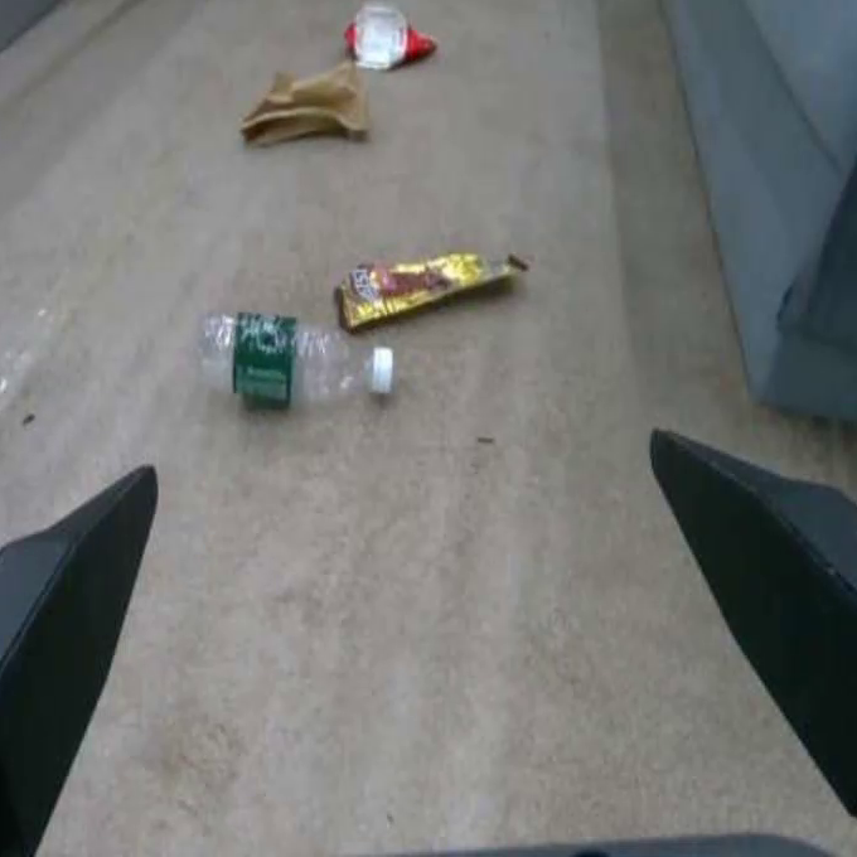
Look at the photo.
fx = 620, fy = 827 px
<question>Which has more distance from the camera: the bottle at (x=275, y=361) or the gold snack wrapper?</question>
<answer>gold snack wrapper</answer>
